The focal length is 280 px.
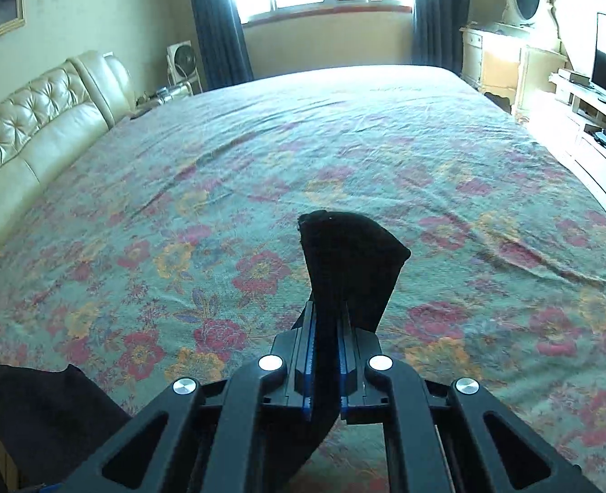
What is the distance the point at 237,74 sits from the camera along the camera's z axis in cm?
243.2

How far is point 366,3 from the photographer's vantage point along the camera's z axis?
1.962m

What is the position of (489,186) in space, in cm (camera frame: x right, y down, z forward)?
(30.1, -9.8, 37.4)

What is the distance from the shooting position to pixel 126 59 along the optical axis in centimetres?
155.7

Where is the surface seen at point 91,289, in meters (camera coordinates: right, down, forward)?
(-0.363, 0.075, 0.371)

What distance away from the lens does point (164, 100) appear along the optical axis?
1.557 m

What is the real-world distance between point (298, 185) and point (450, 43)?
282.8cm

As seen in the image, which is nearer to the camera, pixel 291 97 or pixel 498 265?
pixel 498 265

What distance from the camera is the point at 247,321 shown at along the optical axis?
0.962 feet

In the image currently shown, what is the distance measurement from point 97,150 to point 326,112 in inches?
44.10

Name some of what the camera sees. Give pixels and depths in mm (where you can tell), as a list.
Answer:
- wide bed (439, 181): 404 mm
- cream tufted headboard (42, 127)

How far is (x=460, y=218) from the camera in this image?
1.109 ft

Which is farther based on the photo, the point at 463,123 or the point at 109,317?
the point at 463,123

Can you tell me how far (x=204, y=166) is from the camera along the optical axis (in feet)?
1.918

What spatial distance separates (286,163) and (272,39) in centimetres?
267.5

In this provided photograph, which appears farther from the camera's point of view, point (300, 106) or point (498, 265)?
point (300, 106)

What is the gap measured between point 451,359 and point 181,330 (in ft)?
0.957

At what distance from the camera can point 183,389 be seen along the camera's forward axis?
67 millimetres
